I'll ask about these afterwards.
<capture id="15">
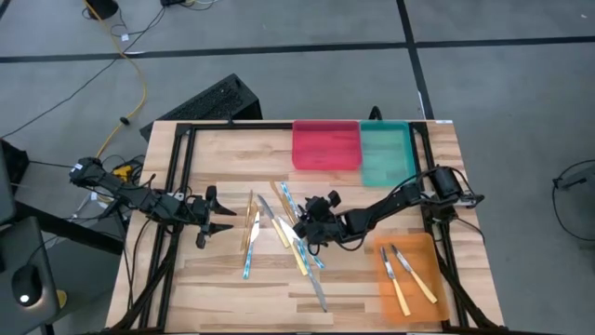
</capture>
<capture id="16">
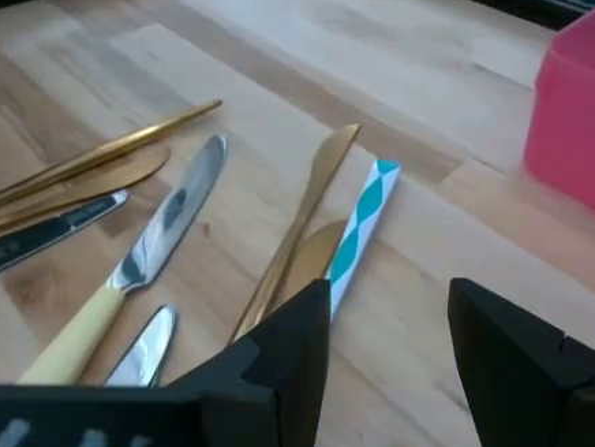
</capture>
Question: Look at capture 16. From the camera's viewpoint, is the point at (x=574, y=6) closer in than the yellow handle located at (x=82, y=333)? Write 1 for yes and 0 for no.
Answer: 0

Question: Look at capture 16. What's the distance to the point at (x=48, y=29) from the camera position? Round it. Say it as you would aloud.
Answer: thirty-seven centimetres

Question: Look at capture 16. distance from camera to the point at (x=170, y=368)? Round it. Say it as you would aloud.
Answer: seventeen centimetres

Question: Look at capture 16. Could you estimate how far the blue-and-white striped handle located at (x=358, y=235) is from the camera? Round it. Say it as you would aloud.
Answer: nineteen centimetres

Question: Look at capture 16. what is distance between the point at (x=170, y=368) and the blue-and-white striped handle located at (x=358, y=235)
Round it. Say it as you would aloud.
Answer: nine centimetres

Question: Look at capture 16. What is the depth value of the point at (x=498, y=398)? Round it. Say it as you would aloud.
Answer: seven centimetres

